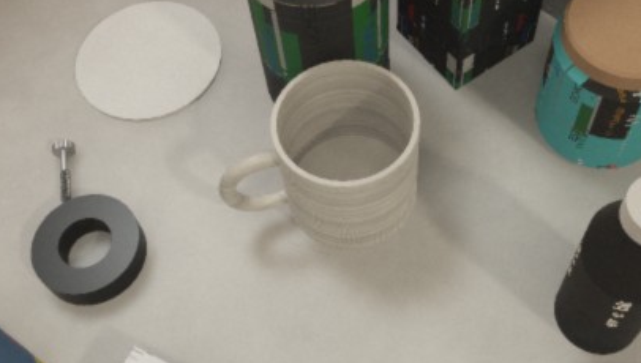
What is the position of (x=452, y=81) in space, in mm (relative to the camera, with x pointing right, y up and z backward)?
(88, 67, -547)

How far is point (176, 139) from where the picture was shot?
550mm

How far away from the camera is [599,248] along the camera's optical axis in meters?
0.382

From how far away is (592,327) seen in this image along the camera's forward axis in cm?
43.2

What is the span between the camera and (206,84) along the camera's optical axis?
22.23 inches

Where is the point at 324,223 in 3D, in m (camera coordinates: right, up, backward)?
(0.002, -0.024, -0.477)

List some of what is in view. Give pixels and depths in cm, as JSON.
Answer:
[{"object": "coaster", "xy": [149, 62], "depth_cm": 57.7}, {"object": "mug", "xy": [338, 144], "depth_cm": 53.4}, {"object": "bottle", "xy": [627, 265], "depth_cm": 37.2}, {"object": "jar", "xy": [614, 70], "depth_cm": 43.1}]

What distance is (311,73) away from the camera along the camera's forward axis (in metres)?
0.468

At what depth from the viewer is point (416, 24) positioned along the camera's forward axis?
546 millimetres

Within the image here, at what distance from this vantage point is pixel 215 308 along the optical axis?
493mm

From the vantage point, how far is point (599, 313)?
415 mm
